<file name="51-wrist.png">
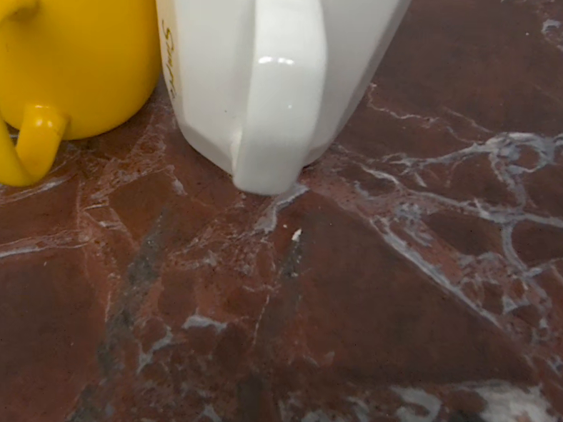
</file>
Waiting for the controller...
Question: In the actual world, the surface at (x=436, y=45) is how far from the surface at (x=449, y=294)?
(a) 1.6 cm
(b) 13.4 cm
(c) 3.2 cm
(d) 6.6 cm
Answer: (b)

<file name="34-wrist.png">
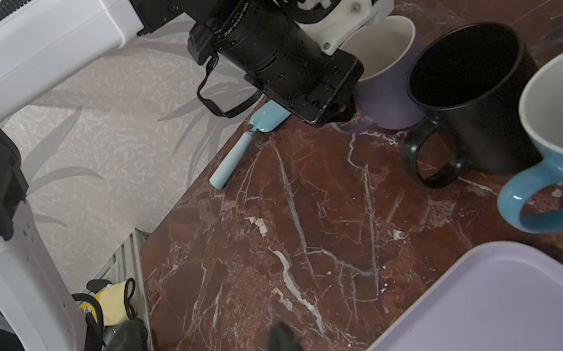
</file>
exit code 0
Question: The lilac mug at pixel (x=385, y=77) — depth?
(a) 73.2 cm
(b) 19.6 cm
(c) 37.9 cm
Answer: (c)

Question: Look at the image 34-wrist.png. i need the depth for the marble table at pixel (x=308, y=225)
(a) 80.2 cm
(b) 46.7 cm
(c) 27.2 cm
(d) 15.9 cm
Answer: (b)

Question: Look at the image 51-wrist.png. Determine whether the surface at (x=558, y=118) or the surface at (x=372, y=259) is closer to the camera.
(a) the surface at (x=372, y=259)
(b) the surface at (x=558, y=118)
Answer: (a)

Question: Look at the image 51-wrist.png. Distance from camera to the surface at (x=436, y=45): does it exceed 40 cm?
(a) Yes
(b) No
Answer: (b)

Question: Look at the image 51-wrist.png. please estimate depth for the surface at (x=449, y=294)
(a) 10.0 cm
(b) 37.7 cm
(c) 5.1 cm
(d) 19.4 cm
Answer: (d)

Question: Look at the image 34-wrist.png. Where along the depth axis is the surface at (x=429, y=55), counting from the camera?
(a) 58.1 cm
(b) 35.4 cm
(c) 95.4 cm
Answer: (b)

